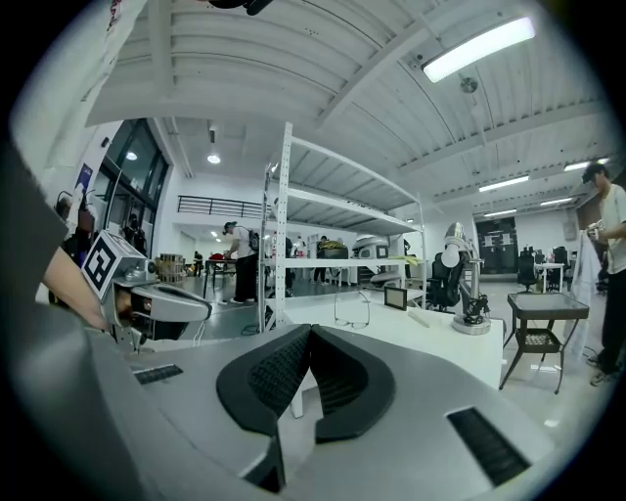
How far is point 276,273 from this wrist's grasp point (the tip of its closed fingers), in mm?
678

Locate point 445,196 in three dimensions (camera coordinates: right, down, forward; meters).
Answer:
(3.695, -1.501, 3.165)

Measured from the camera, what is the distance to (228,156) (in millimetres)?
4467

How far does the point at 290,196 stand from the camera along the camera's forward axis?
0.83 metres

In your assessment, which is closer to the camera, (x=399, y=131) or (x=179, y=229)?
(x=399, y=131)

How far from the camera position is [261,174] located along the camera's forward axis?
18.906 feet

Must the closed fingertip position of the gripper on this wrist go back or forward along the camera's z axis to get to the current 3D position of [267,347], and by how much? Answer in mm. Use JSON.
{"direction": "back", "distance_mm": 38}

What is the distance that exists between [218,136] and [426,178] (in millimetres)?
5935

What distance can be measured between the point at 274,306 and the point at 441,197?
16.137ft

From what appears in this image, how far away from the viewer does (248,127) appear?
10.510ft

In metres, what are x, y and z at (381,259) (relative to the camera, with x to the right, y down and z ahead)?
(0.592, 0.084, 1.197)

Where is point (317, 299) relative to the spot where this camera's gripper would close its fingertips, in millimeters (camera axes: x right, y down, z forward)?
(50, 417, 1242)

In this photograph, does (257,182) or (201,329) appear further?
(257,182)

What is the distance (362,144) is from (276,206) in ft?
6.94

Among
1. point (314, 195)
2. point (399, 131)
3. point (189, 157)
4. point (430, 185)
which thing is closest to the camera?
point (314, 195)

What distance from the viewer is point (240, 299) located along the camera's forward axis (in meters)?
2.44

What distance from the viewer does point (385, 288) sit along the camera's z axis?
0.77 m

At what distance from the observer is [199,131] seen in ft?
10.25

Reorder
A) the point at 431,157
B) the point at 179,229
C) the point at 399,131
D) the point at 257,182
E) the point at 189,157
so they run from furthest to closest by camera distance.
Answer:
the point at 257,182 → the point at 179,229 → the point at 189,157 → the point at 431,157 → the point at 399,131

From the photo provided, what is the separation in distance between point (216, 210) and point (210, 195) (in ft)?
2.52

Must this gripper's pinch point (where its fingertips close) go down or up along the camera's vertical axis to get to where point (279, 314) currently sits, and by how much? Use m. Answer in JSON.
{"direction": "down", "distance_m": 0.289}

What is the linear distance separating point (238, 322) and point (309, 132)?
2.76 metres

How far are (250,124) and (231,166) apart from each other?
259.9 centimetres

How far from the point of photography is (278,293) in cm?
75.2

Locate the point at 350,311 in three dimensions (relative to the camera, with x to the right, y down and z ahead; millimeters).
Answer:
(189, 309, 696)

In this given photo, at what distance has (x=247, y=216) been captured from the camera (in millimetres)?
6107

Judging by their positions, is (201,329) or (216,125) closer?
(201,329)
